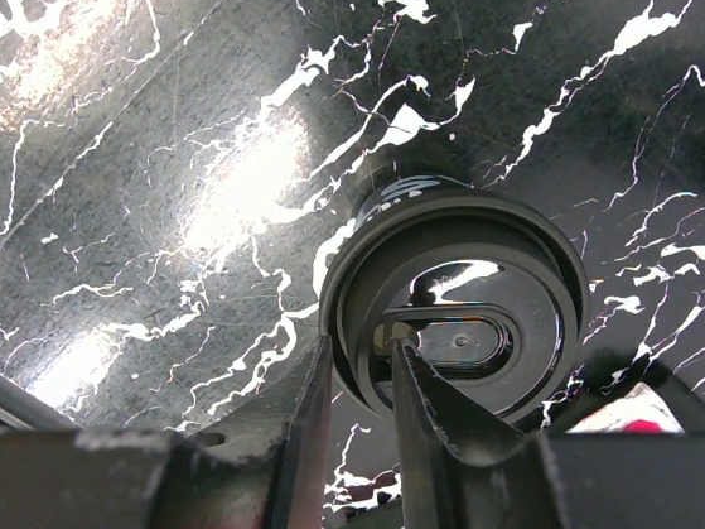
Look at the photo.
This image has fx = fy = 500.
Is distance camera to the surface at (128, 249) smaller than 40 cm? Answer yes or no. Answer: yes
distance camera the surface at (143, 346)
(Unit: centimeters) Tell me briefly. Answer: The depth of the surface at (143, 346) is 27.2 cm.
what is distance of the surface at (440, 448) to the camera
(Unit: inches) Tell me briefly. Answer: The z-distance from the camera to the surface at (440, 448) is 2.6 in.
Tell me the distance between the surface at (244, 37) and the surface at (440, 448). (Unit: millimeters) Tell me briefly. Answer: The distance from the surface at (244, 37) to the surface at (440, 448) is 198 mm.
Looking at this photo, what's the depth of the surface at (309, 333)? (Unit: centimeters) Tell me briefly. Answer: The camera sees the surface at (309, 333) at a depth of 27.1 cm.
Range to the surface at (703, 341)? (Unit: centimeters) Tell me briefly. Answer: The z-distance from the camera to the surface at (703, 341) is 27.7 cm.
